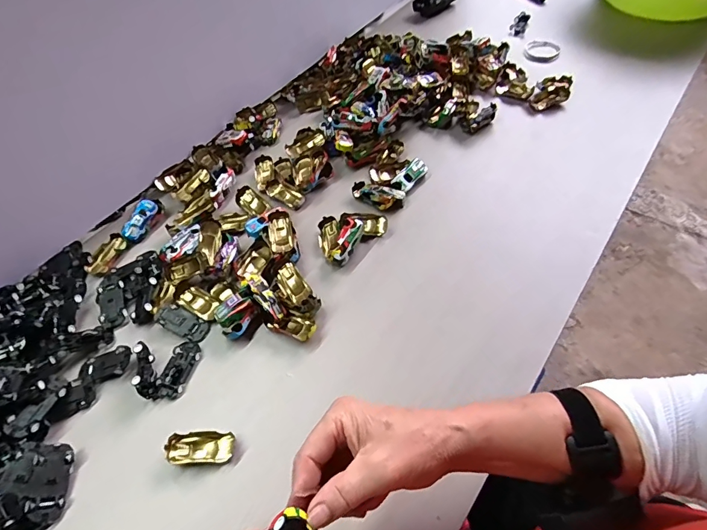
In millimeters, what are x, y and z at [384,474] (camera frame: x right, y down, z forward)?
(20, 135, 273)

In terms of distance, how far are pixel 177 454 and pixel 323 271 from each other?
0.254 meters

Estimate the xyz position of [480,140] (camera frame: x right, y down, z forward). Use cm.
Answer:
(19.7, -19.4, 66.2)

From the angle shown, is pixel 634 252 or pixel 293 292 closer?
pixel 293 292

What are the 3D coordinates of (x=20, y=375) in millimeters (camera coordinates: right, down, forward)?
(-351, 116, 445)

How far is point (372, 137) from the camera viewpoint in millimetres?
670

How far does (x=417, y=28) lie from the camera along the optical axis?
0.890 metres

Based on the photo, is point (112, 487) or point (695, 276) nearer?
point (112, 487)

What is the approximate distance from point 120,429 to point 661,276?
152.5cm

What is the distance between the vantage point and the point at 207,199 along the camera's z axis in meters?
0.614

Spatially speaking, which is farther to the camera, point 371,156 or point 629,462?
point 371,156

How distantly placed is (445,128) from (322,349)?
40.9 centimetres

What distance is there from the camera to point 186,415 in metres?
0.442

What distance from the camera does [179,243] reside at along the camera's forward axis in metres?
0.551

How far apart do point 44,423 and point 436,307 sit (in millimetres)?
453

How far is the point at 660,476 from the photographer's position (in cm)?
30.2

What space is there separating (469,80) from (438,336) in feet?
1.577

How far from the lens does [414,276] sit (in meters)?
0.546

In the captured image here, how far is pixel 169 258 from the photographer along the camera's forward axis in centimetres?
53.9

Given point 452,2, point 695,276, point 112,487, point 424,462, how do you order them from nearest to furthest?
point 424,462
point 112,487
point 452,2
point 695,276

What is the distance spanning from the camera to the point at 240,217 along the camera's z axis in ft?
1.950

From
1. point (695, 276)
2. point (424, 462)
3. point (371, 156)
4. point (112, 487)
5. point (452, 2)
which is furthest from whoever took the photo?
point (695, 276)

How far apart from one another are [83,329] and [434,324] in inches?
16.79
